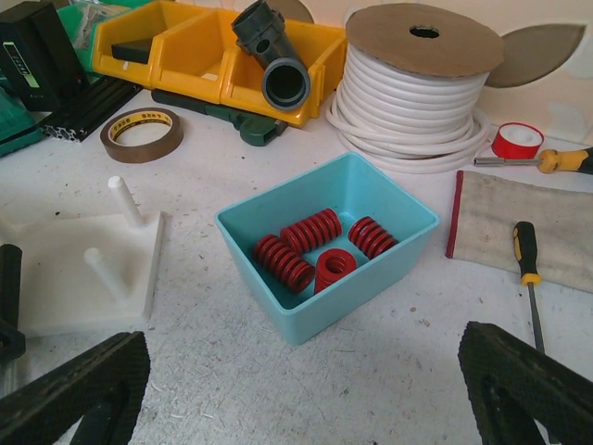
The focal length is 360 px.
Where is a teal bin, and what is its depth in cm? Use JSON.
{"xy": [348, 185], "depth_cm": 35.2}
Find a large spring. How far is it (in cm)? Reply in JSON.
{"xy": [272, 254], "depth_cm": 30.4}
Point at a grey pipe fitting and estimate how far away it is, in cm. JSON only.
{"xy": [258, 27], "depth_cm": 42.6}
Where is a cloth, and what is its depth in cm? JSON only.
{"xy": [488, 204], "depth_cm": 36.4}
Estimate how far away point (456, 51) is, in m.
0.370
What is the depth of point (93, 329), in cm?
29.1
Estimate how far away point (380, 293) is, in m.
0.311
